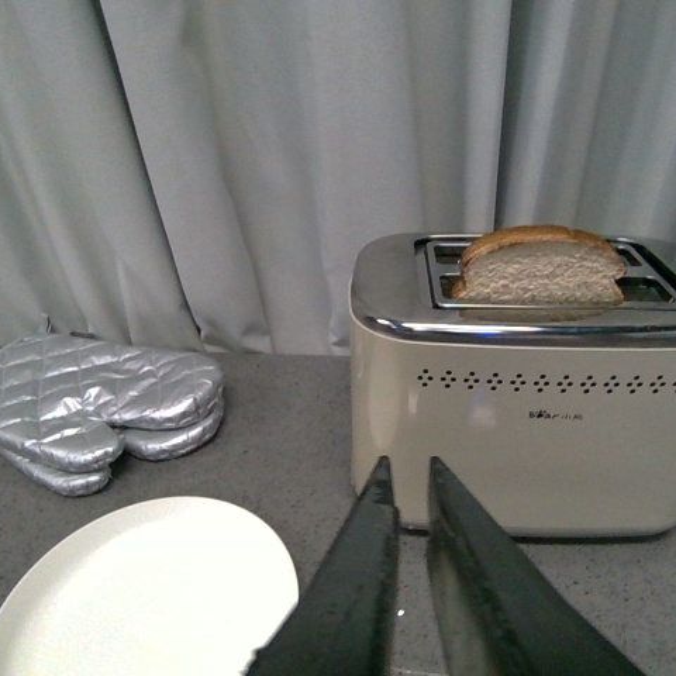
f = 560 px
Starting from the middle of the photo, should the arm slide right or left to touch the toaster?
right
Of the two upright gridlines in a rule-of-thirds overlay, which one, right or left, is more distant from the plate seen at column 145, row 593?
right
